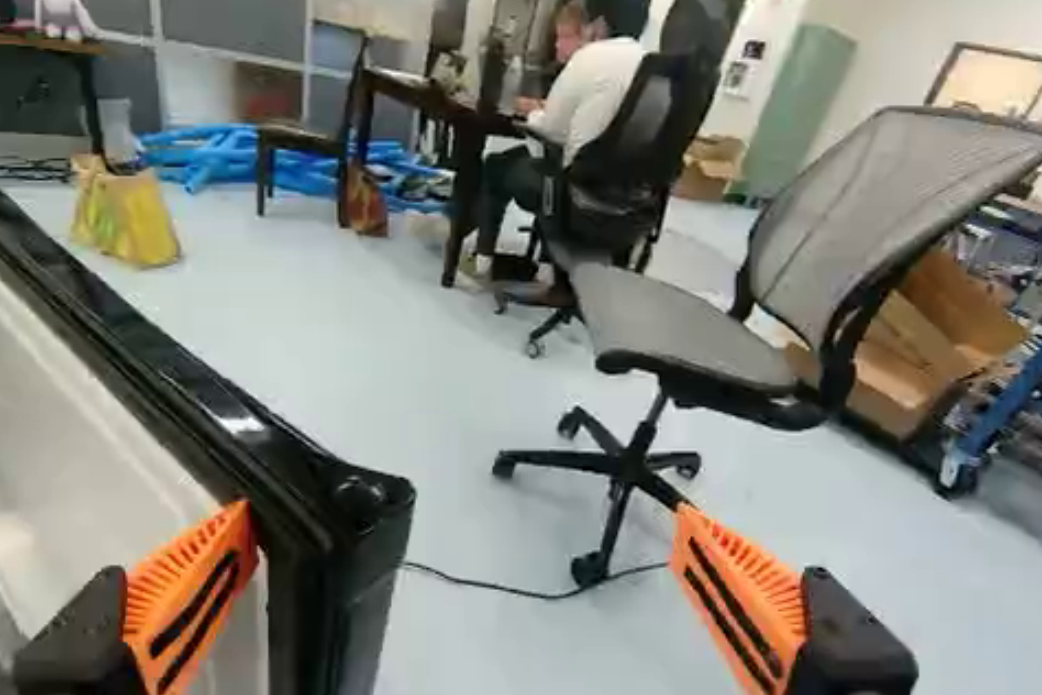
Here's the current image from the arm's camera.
Query: Verify: width of the yellow bag at (126, 218) > 20 cm? Return a boolean.
Result: True
Query: distance camera the yellow bag at (126, 218)
Roughly is fine.
Result: 196 cm
